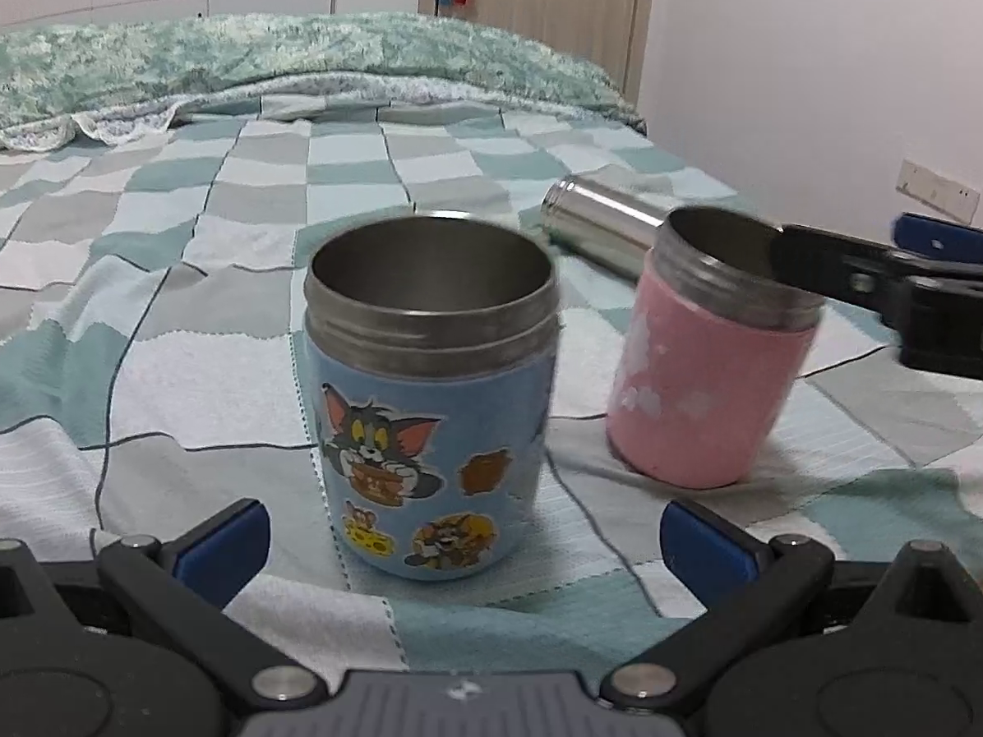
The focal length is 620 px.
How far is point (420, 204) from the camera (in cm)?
57.7
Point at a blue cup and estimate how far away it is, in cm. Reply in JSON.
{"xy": [432, 404], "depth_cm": 16.5}
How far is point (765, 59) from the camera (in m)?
1.658
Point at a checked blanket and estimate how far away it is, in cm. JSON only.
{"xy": [58, 380], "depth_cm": 27.1}
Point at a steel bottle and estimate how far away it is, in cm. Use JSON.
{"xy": [601, 223], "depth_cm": 46.9}
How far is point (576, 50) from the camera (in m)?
2.176
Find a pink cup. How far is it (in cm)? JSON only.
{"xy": [712, 363], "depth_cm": 22.6}
